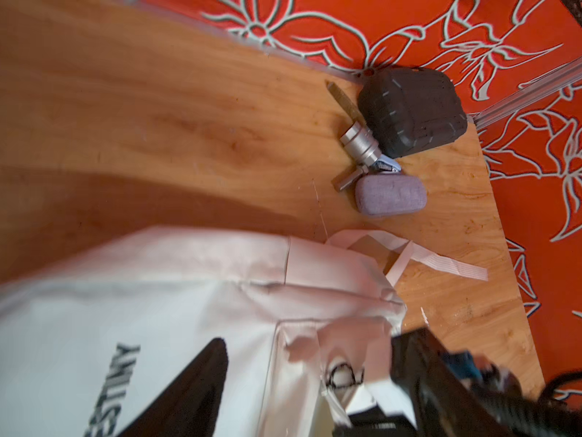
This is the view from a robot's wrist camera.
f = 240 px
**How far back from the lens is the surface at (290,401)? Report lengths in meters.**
Close to 0.228 meters.

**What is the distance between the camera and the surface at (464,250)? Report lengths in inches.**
Somewhere near 19.6 inches.

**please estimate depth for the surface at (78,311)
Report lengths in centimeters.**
It's roughly 19.4 centimeters from the lens.

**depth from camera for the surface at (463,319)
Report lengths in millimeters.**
Roughly 448 millimeters from the viewpoint.

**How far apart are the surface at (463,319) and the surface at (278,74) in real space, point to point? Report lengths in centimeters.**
53.2 centimeters

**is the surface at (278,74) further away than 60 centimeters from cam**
No

